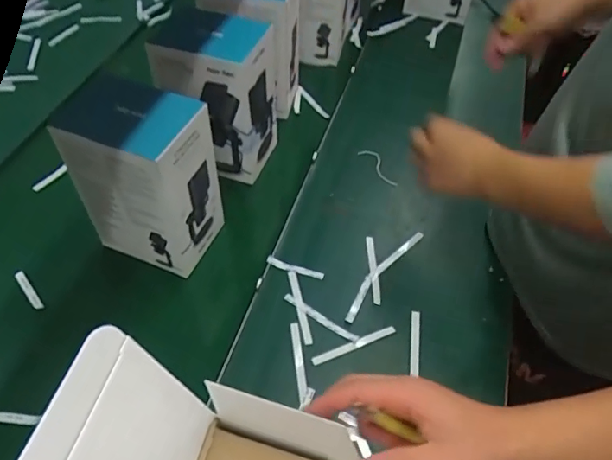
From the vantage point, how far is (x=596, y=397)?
0.363 m

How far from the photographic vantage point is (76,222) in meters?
0.872

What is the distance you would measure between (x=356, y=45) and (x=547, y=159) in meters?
0.778

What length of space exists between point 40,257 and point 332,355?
0.563 meters

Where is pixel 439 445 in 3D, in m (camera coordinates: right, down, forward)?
(0.085, 0.138, 0.322)

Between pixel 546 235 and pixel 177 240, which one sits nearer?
pixel 546 235

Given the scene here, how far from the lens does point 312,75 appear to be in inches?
43.02

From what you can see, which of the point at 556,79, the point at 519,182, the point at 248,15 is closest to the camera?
the point at 519,182

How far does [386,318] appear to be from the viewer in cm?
68.7

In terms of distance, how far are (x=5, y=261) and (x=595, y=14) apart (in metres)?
1.007

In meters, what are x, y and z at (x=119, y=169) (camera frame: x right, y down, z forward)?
(-0.219, -0.071, 0.592)

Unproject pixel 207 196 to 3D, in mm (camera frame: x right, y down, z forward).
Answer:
(-139, -47, 704)

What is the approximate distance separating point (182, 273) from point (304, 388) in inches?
9.71

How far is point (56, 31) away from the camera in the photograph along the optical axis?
118.2 cm

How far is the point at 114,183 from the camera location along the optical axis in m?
0.619

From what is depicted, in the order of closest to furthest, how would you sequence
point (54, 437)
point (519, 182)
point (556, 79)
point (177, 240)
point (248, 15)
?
1. point (54, 437)
2. point (519, 182)
3. point (177, 240)
4. point (248, 15)
5. point (556, 79)

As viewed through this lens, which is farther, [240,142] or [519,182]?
[240,142]

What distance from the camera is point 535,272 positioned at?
64.5cm

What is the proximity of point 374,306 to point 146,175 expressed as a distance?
0.344 meters

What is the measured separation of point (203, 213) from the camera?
0.706 m

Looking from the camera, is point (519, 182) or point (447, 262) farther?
point (447, 262)

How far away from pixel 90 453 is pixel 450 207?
62.9 centimetres

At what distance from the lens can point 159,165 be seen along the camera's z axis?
565 millimetres
